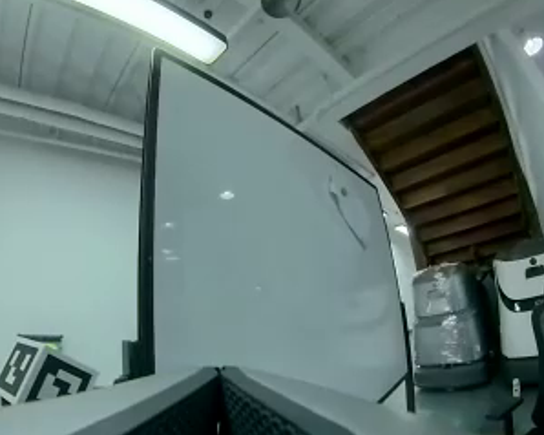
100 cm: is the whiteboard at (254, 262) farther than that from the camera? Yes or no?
no

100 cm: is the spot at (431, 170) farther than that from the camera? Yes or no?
yes

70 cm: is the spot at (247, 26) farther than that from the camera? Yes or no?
yes

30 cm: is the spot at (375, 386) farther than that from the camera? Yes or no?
yes

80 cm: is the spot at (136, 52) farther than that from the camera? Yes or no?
yes

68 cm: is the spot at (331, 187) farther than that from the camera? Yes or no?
yes

